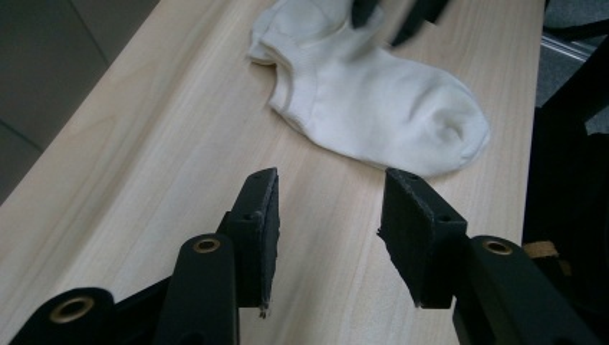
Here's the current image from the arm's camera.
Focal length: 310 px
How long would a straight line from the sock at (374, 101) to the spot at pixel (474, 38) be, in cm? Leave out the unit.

10.4

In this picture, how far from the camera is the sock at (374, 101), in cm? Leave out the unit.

19.6

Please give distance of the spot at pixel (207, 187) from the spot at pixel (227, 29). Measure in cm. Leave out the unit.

10.9

